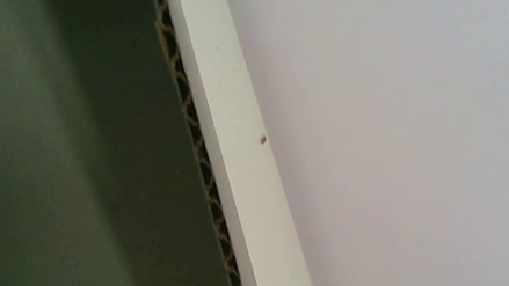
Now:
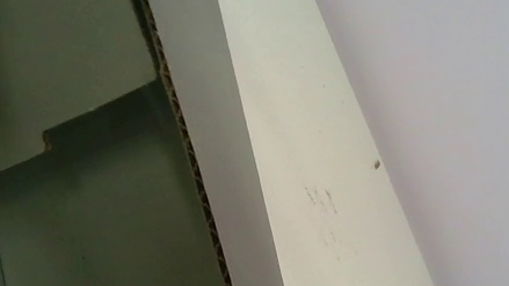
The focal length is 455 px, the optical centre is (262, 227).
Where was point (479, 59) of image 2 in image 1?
[374, 46]
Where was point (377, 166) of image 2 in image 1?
[263, 141]
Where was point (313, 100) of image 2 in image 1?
[208, 62]
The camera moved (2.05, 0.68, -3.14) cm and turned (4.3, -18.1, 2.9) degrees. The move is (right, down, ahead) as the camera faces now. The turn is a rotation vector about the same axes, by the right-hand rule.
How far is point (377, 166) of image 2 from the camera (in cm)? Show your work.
In image 1: (263, 141)
Lens distortion: small
With the camera's turn undone = (263, 141) rotated by (-4.3, 18.1, -2.9) degrees = (407, 169)
Parallax in x = 407 - 377 = 30 px
Pixels from centre = 407 - 262 = 145 px
Depth = (focal length × move right - pixels from centre × move ahead) / parallax = (455 × 2.05 - 145 × (-3.14)) / 30 = (932.75 - (-455.3)) / 30 = 1388.05 / 30 = 46.3 cm
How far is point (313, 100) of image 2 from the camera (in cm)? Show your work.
In image 1: (208, 62)
Lens distortion: small
With the camera's turn undone = (208, 62) rotated by (-4.3, 18.1, -2.9) degrees = (345, 98)
Parallax in x = 345 - 313 = 32 px
Pixels from centre = 345 - 262 = 83 px
Depth = (focal length × move right - pixels from centre × move ahead) / parallax = (455 × 2.05 - 83 × (-3.14)) / 32 = (932.75 - (-260.62)) / 32 = 1193.37 / 32 = 37.3 cm
